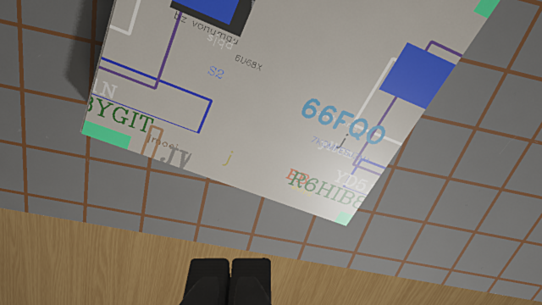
**Question:** Point the gripper at pixel column 429, row 280: going by the camera picture, up or down?
[1] up [2] down
**Answer:** 2

**Question:** What left-right shift would put the TCP in line with pixel column 429, row 280?
[1] left by 4.4 in [2] right by 4.4 in
**Answer:** 2

**Question:** am i left of pixel column 2, row 190
[1] No [2] Yes
**Answer:** 1

**Question:** Please give the horizontal and the vertical move that line up the jaws with pixel column 269, row 8.
[1] right by 0.4 in, then down by 1.6 in [2] right by 0.4 in, then up by 1.6 in
**Answer:** 2

